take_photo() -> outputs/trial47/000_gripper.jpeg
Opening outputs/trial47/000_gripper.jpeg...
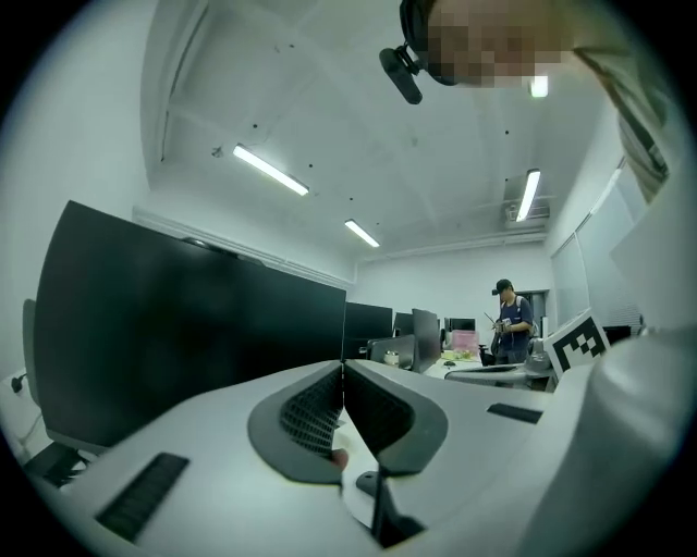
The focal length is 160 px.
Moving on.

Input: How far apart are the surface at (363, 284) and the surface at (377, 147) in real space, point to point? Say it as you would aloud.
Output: Three hundred forty-two centimetres.
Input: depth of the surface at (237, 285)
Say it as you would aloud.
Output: Twenty-two centimetres.
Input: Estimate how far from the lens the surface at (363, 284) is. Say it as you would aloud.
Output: Four hundred seventy-two centimetres.
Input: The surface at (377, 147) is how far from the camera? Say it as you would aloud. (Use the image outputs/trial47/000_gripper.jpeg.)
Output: One hundred ninety-nine centimetres.
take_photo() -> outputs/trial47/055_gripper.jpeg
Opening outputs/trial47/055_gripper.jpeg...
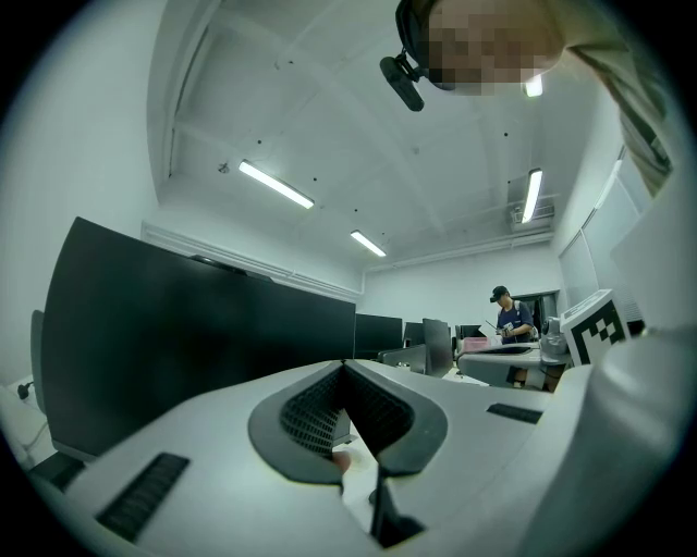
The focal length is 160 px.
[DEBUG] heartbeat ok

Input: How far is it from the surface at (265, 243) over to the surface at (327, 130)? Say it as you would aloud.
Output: Two hundred twenty centimetres.
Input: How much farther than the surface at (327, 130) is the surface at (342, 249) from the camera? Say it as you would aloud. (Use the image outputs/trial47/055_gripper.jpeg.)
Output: Two hundred seventy-seven centimetres.
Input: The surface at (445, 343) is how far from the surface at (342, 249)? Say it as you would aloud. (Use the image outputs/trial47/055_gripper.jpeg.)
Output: Three hundred eighty-five centimetres.
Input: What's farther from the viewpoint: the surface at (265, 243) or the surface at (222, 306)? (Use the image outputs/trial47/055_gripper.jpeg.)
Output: The surface at (265, 243).
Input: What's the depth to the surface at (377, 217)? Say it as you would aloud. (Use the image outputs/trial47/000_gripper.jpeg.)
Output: Three hundred fifty-one centimetres.
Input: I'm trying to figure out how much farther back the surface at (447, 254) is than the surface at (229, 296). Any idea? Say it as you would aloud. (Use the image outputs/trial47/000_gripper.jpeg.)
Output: Three hundred forty-two centimetres.
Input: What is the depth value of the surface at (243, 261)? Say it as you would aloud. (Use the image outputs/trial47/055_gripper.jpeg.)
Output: Two hundred fifty-nine centimetres.
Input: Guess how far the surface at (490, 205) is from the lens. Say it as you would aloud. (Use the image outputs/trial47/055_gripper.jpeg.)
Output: Two hundred fifty-six centimetres.
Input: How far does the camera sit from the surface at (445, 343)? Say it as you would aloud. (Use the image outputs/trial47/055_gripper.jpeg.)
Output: Ninety-two centimetres.
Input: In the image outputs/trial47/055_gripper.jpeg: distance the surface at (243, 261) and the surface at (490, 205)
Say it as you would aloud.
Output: Four hundred eighty-nine centimetres.
